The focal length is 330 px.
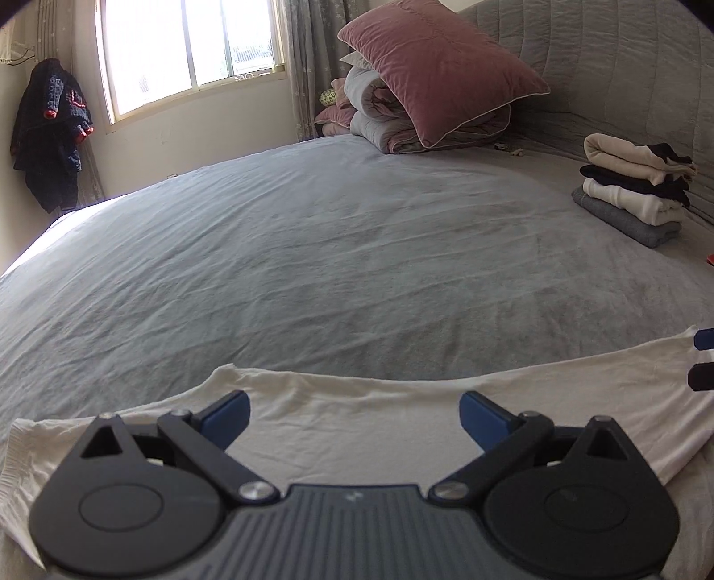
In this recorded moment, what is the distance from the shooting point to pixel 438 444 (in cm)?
19.5

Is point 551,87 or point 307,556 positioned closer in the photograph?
point 307,556

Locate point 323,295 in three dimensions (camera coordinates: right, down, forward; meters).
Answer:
(-0.033, -0.020, 0.352)

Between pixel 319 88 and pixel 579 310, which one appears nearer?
pixel 579 310

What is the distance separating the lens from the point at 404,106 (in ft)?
2.63

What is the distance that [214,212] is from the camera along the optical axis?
2.181 feet

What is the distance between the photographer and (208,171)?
1162mm

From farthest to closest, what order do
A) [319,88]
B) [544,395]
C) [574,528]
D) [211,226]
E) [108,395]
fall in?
[319,88] → [211,226] → [108,395] → [544,395] → [574,528]

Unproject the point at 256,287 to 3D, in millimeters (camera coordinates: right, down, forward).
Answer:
(-115, -32, 379)

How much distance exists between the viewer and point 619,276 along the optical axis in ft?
1.04

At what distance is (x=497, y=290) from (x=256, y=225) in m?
0.41

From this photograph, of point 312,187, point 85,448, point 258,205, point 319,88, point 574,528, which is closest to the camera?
point 574,528

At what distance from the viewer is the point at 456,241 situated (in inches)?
16.58

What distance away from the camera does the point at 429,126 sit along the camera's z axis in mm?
776

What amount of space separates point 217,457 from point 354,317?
25.0 centimetres

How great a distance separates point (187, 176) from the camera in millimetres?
1203

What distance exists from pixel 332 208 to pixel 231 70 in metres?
2.33

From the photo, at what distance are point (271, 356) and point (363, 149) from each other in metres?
0.95

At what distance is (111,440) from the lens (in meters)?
0.07

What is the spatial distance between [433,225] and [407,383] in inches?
11.90

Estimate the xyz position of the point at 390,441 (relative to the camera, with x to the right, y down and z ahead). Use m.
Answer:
(0.023, 0.081, 0.201)

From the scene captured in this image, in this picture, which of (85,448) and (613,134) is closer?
(85,448)

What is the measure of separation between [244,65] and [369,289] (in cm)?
261.0
